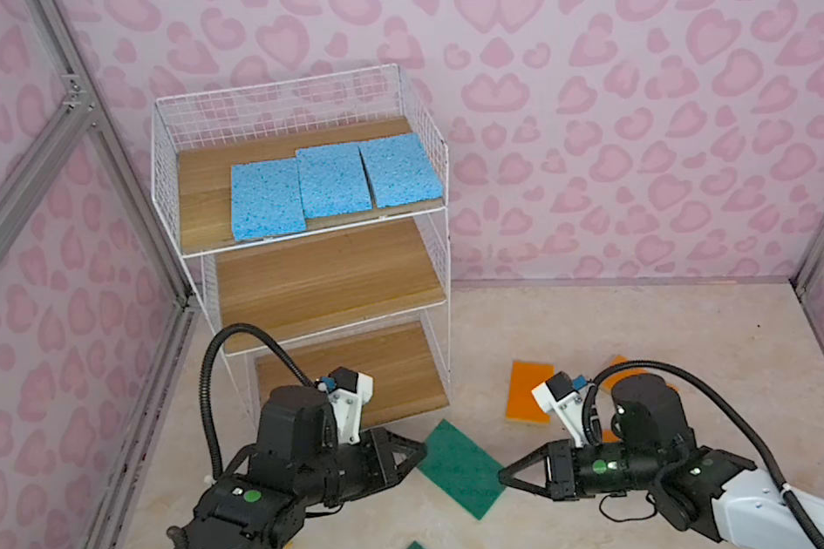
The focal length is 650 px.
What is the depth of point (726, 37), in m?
0.921
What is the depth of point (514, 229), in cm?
117.5
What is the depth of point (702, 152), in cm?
106.2
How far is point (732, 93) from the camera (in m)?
0.982
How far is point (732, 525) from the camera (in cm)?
59.8
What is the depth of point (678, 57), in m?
0.949
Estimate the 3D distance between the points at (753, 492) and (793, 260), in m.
0.798
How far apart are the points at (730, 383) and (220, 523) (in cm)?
84.7
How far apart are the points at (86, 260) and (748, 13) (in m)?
1.023
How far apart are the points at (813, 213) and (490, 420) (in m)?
0.684
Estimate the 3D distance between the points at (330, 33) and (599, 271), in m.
0.640
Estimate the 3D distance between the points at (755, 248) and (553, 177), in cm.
42.5
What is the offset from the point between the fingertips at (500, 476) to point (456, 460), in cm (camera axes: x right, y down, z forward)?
-5.3, -1.8, 0.7
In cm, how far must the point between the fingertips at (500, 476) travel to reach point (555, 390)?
12.4
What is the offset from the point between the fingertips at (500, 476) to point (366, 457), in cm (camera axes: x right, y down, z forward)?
-15.0, -3.7, -7.5
